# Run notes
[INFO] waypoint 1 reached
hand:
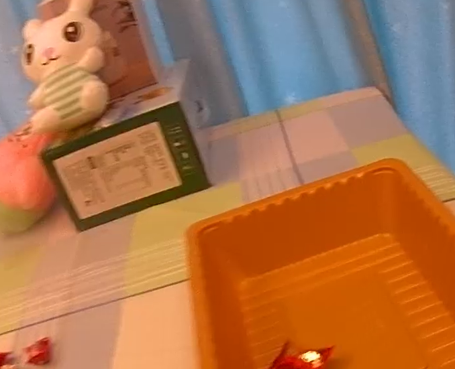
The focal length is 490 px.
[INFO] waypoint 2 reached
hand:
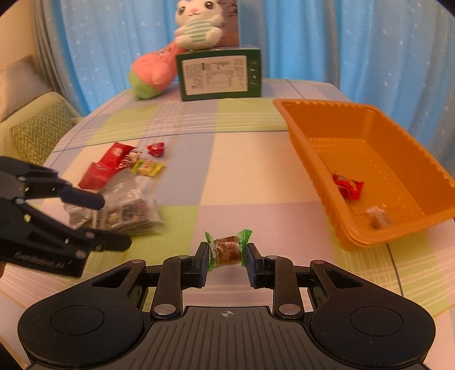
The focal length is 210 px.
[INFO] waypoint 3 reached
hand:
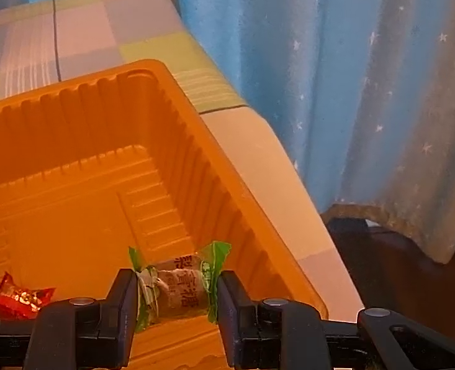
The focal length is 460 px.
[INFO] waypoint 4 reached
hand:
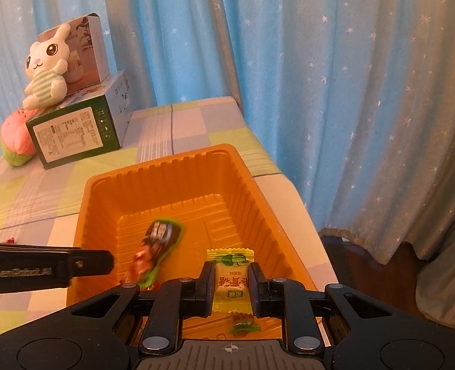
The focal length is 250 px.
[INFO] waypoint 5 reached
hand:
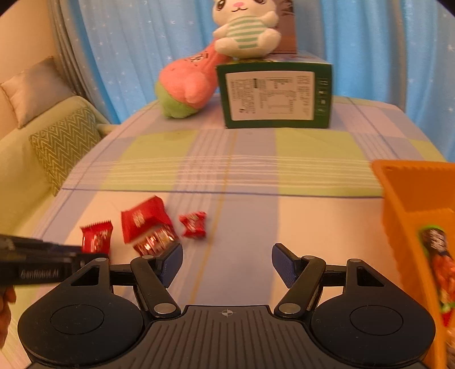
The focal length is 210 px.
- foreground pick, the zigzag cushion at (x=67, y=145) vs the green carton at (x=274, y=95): The green carton.
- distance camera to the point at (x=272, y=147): 33.0 centimetres.
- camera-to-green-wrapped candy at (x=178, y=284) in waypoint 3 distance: 14.0 centimetres.
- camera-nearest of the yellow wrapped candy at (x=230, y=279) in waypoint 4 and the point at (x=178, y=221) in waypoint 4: The yellow wrapped candy at (x=230, y=279) in waypoint 4.
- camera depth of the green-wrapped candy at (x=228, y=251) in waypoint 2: 13.9 centimetres.
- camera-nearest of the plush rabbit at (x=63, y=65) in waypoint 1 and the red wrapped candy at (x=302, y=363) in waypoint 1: The red wrapped candy.
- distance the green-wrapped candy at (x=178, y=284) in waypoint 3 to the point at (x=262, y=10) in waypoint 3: 75.2 centimetres.
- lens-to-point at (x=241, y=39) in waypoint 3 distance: 86.9 centimetres.
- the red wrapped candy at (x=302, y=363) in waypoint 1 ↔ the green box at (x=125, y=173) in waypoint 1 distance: 38.7 centimetres.
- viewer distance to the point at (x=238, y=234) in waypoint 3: 25.4 centimetres.
